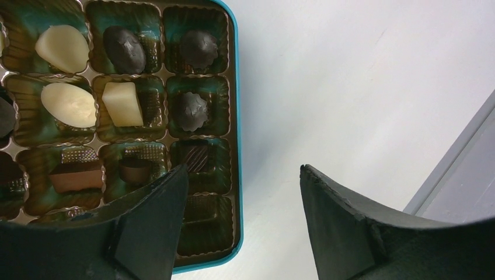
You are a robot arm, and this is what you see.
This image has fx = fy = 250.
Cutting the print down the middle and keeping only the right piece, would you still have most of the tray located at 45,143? No
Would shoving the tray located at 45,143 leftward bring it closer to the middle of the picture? No
